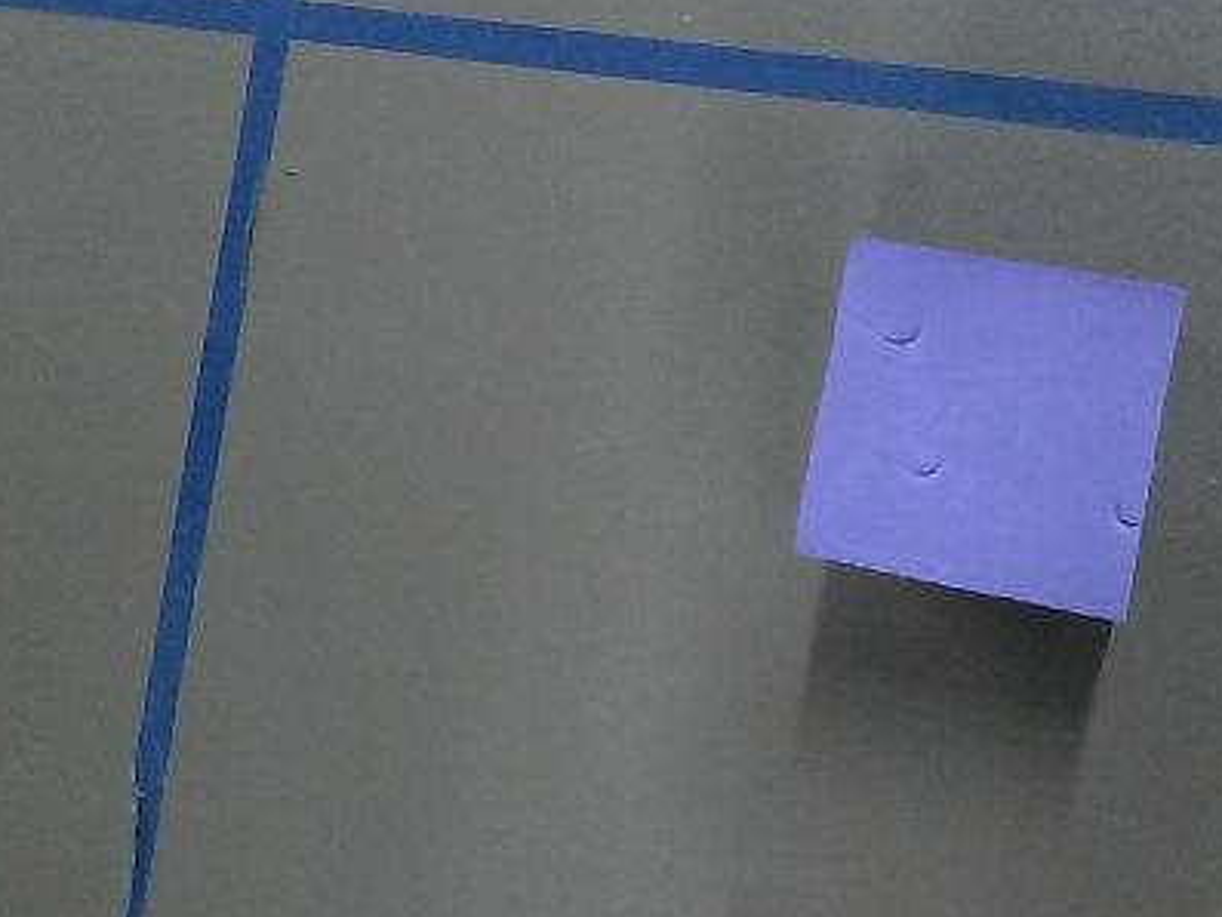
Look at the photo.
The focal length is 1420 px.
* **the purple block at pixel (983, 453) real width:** 6.0 cm.
